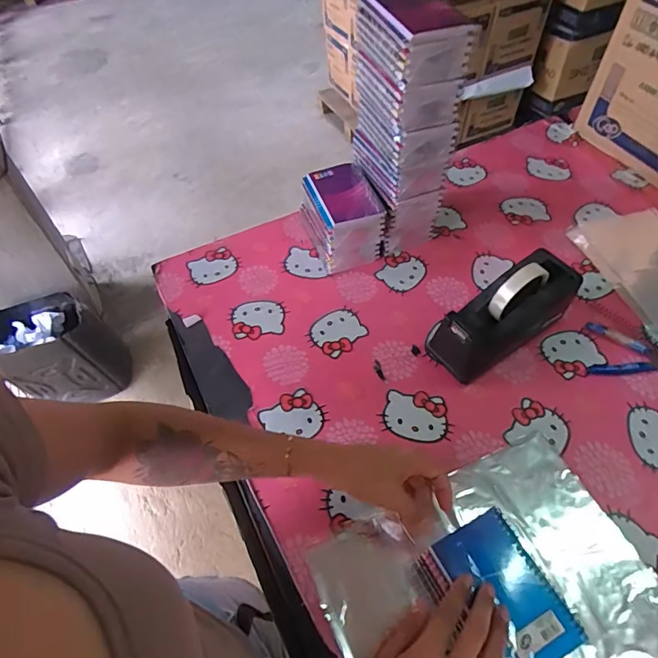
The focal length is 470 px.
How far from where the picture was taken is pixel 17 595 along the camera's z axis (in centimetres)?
20.8

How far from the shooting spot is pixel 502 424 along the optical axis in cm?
60.6

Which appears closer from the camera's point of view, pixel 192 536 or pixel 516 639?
pixel 516 639

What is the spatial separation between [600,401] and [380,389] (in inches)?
11.48

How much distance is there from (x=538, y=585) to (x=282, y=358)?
41.0cm

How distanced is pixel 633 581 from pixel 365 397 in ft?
1.165

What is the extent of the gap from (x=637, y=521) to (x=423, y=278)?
0.429 m

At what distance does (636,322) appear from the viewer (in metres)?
0.722

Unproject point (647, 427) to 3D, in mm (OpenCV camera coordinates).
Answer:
(409, 126, 600)

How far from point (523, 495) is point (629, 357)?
0.270m

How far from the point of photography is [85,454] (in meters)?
0.409

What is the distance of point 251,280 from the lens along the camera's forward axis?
2.530 feet

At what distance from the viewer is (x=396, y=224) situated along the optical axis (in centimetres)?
73.5

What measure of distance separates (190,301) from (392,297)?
0.321 metres

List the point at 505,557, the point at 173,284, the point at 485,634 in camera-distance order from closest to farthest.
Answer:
1. the point at 485,634
2. the point at 505,557
3. the point at 173,284

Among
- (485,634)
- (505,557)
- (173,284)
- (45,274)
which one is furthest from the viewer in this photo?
(45,274)

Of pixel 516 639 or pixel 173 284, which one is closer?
pixel 516 639

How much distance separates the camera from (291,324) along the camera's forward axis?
2.352 feet

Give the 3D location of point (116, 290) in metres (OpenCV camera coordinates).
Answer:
(-0.899, -0.162, 1.972)

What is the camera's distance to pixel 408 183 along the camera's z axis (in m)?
0.677

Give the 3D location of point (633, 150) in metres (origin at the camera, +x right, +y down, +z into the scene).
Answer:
(0.589, -0.346, 0.904)

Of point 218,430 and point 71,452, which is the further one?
point 218,430

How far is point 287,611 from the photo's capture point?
19.78 inches
